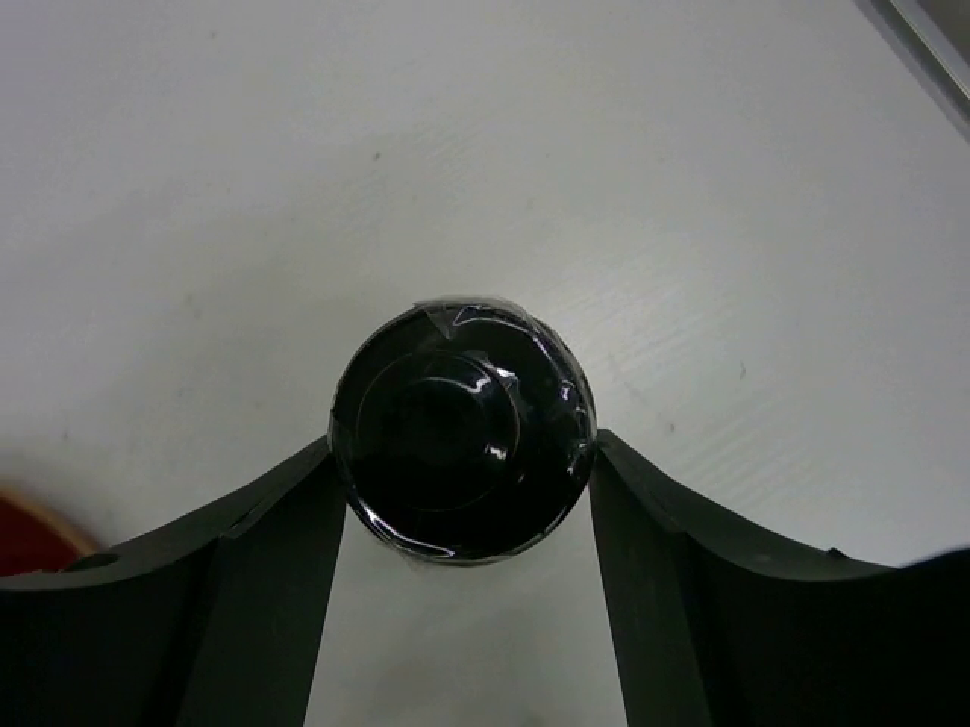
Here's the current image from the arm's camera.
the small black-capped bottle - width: 5cm
